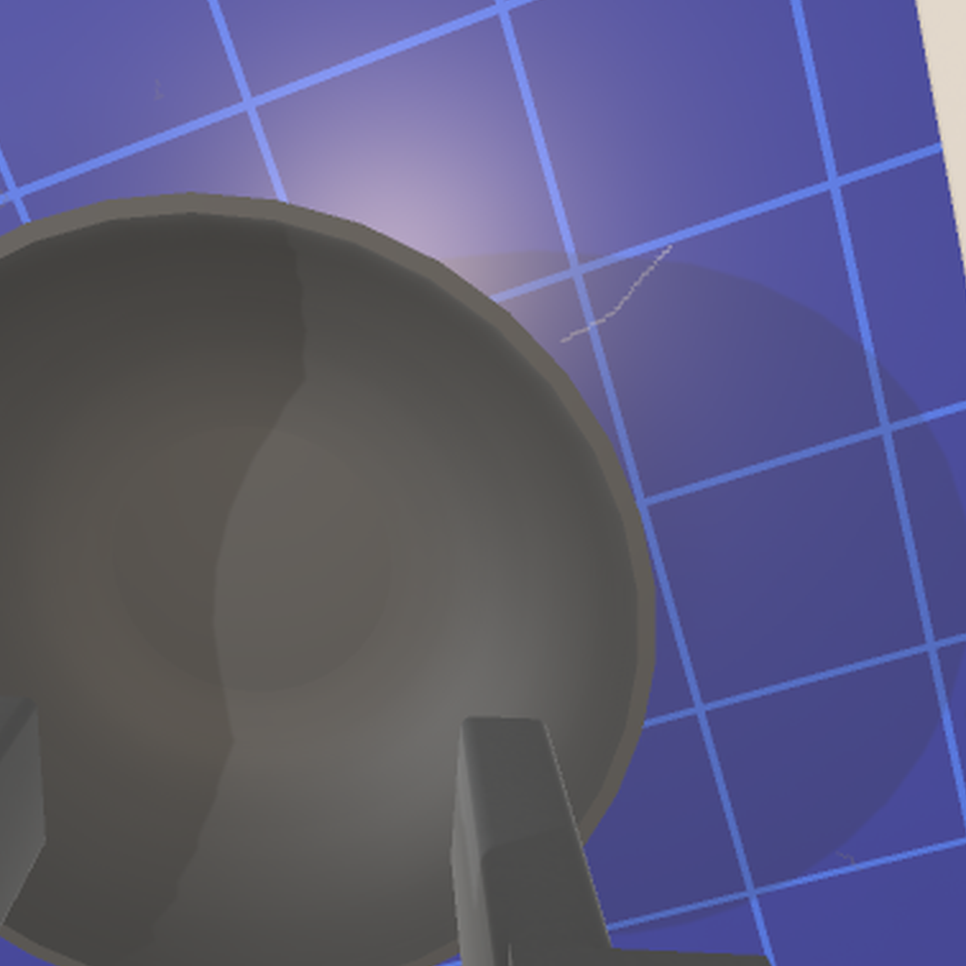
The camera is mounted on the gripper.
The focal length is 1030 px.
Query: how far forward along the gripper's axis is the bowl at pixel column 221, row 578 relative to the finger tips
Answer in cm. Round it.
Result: 10cm
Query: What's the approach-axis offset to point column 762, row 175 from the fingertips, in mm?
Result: 103mm
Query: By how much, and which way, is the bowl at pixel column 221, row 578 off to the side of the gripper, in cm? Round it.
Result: 2cm left
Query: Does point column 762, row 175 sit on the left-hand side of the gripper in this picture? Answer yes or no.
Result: No
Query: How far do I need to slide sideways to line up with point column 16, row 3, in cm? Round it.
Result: 5cm left
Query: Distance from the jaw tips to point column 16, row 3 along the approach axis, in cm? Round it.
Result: 11cm
